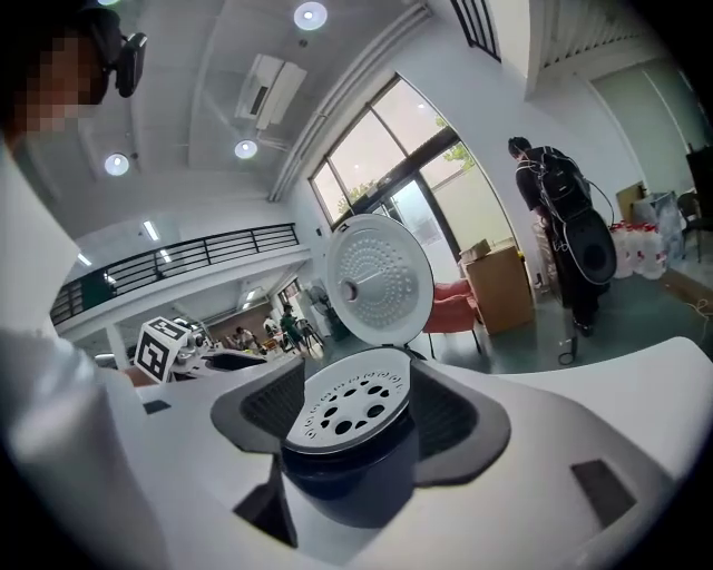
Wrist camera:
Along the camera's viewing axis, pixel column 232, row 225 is 386 centimetres out.
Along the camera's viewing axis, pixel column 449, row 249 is 277 centimetres out.
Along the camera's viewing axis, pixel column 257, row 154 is 384 centimetres out.
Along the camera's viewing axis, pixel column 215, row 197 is 363 centimetres out.
